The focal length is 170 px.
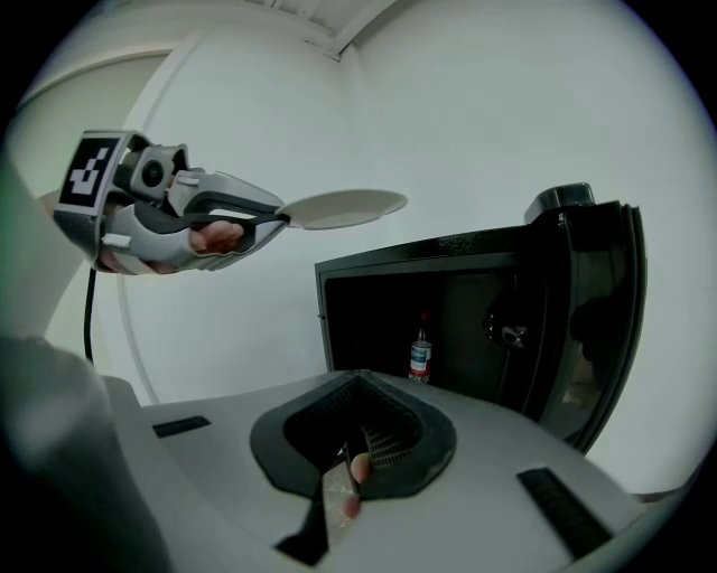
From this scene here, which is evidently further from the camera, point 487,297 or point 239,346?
point 239,346

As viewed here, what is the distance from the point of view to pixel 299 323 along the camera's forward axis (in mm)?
592

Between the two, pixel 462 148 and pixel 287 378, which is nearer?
pixel 462 148

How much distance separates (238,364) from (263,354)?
0.092m

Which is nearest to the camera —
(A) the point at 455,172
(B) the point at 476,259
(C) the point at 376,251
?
(B) the point at 476,259

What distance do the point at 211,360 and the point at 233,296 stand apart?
0.221m

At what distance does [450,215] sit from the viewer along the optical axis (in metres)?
0.494

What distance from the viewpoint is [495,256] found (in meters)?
0.116

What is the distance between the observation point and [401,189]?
60.9 cm

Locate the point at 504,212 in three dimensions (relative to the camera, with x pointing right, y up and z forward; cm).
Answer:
(41.6, 21.8, 37.1)

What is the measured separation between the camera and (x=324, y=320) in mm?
332

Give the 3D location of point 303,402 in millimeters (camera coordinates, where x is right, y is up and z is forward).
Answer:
(-25, -51, 65)

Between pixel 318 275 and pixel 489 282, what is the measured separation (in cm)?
39.5

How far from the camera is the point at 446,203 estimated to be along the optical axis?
0.495m

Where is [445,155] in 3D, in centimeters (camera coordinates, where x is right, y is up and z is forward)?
(29.7, 46.2, 45.9)

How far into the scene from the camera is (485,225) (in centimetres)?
42.2

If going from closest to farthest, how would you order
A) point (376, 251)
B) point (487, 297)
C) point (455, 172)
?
point (376, 251)
point (487, 297)
point (455, 172)

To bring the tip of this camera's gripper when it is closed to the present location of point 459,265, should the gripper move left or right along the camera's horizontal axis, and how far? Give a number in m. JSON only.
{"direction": "right", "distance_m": 0.098}

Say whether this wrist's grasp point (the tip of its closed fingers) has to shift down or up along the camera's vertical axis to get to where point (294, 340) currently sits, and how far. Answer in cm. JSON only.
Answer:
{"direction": "down", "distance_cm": 13.9}

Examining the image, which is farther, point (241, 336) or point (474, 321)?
point (241, 336)

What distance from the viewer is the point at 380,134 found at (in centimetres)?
63.9

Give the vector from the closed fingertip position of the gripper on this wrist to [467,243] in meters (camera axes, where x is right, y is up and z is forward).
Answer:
(0.102, 0.093, 0.025)

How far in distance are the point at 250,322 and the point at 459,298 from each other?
2.070 ft

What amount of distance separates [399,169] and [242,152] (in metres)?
0.600

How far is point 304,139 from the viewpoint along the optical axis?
1.840 feet

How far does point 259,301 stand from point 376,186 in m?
0.674

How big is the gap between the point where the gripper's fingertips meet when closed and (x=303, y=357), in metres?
0.572
